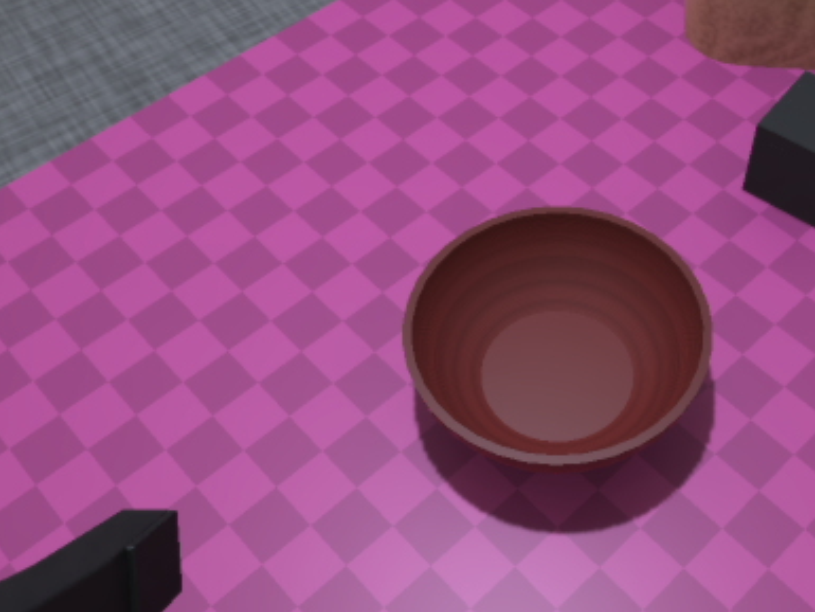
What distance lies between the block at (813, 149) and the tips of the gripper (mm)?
About 260mm straight-line.

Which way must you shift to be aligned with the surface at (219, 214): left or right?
Left, as far as I can tell.

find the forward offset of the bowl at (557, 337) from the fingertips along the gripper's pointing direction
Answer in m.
Close to 0.215m.

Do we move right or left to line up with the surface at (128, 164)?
Left, as far as I can tell.

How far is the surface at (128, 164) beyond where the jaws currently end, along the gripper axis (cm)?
Approximately 27.4cm.

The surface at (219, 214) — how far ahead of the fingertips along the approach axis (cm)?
About 25.7cm, forward only.

